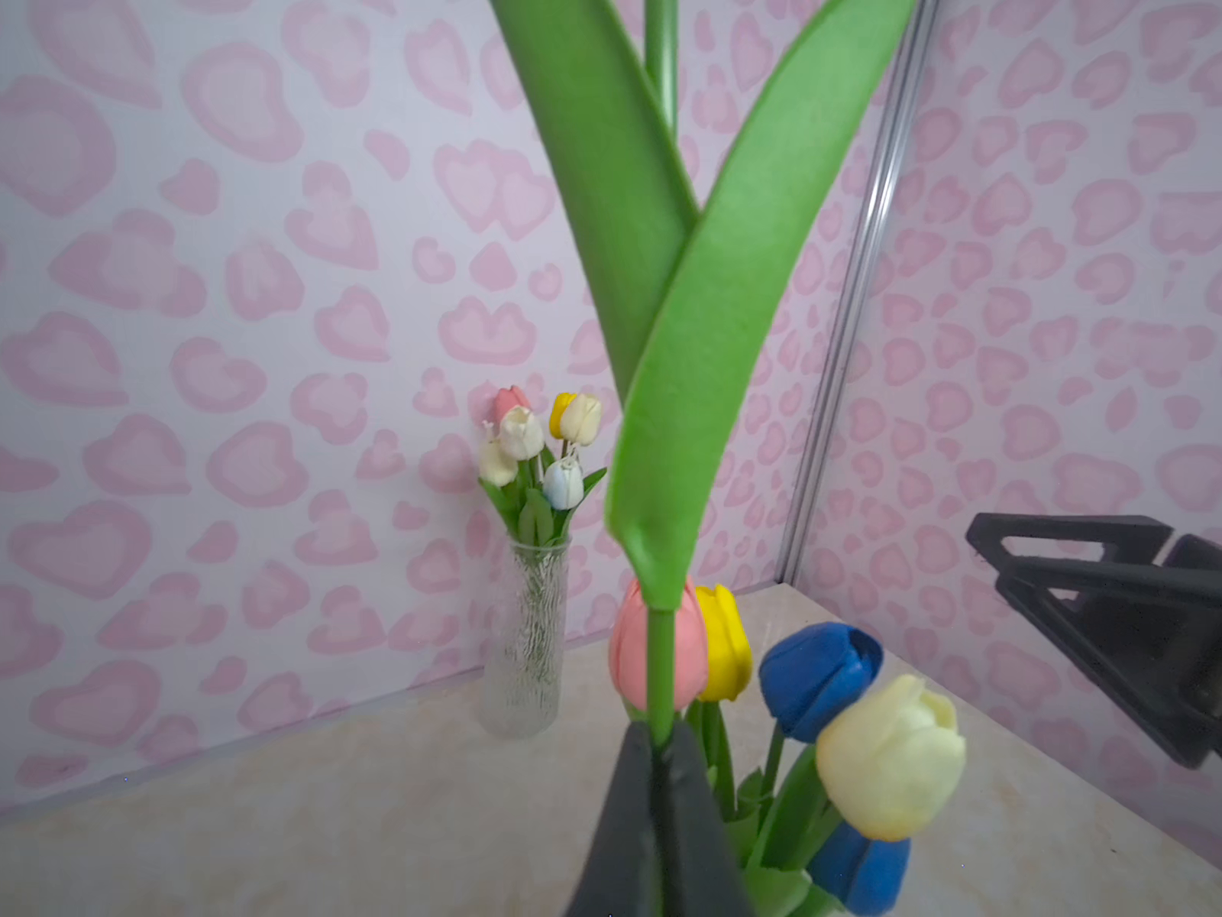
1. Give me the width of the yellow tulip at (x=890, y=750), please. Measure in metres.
Somewhere near 0.043 metres.
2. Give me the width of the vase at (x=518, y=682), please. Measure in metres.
Somewhere near 0.073 metres.
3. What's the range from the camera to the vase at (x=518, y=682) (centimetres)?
Approximately 51.7 centimetres.
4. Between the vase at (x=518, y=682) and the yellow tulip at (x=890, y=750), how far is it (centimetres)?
I'd say 45.1 centimetres.
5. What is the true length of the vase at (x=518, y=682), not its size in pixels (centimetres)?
Approximately 19.4 centimetres.
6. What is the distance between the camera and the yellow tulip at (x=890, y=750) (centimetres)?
The camera is 13.8 centimetres from the yellow tulip at (x=890, y=750).
